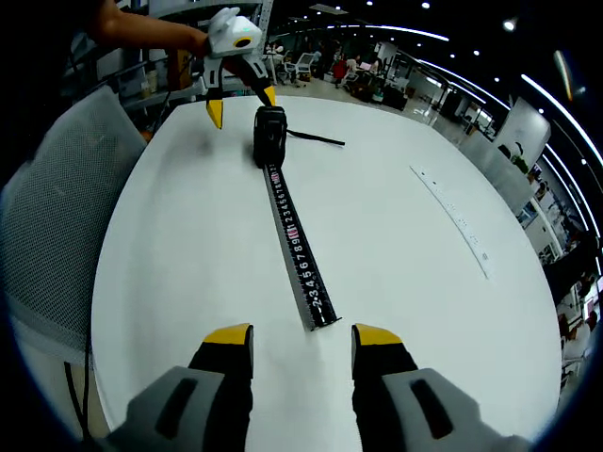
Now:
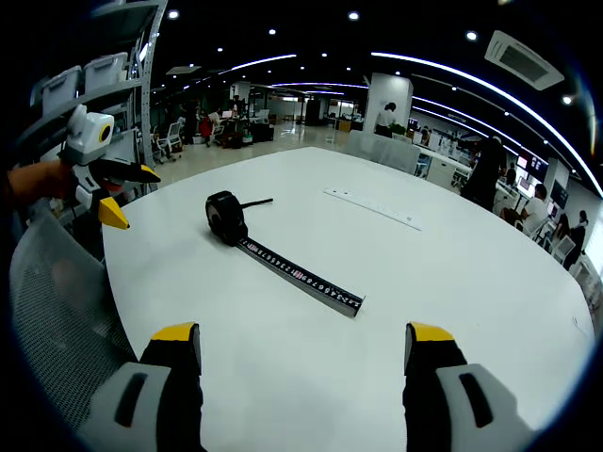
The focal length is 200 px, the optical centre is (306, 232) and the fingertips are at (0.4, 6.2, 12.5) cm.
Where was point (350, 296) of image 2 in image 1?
[325, 302]
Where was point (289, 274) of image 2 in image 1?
[284, 227]
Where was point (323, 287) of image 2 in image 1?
[306, 267]
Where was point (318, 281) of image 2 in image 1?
[307, 255]
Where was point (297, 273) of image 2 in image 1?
[293, 231]
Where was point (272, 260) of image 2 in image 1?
[282, 201]
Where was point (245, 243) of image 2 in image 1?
[272, 170]
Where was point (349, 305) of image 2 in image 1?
[313, 313]
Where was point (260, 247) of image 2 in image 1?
[282, 181]
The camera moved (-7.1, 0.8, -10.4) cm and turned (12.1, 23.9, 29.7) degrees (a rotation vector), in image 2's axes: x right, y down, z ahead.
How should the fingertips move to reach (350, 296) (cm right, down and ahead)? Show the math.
Match in image 1: (325, 302)
Lens distortion: small
Without the rotation = (325, 302) rotated by (-12.1, -23.9, -29.7) degrees = (289, 355)
Disparity in x = 289 - 350 = -61 px
Pixels from centre = 289 - 306 = -17 px
Depth = (focal length * move right - pixels from centre * move ahead) / disparity = (200 * (-7.1) - (-17) * (-10.4)) / (-61) = (-1420 - 176.8) / (-61) = -1596.8 / (-61) = 26.2 cm
Right of the camera: about 6.0 cm
Down from the camera: about 8.9 cm
Offset = (right, down, depth) - fingertips = (6.0, 8.9, 26.2) - (0.4, 6.2, 12.5) = (5.6, 2.7, 13.7) cm
Is that point where the fingertips would close? no
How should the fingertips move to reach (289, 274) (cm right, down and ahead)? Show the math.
Match in image 1: (284, 227)
Lens distortion: small
Without the rotation = (284, 227) rotated by (-12.1, -23.9, -29.7) degrees = (204, 308)
Disparity in x = 204 - 289 = -85 px
Pixels from centre = 204 - 306 = -102 px
Depth = (focal length * move right - pixels from centre * move ahead) / disparity = (200 * (-7.1) - (-102) * (-10.4)) / (-85) = (-1420 - 1060.8) / (-85) = -2480.8 / (-85) = 29.2 cm
Right of the camera: about -2.5 cm
Down from the camera: about 6.3 cm
Offset = (right, down, depth) - fingertips = (-2.5, 6.3, 29.2) - (0.4, 6.2, 12.5) = (-2.9, 0.1, 16.7) cm
Is that point where the fingertips would close? no
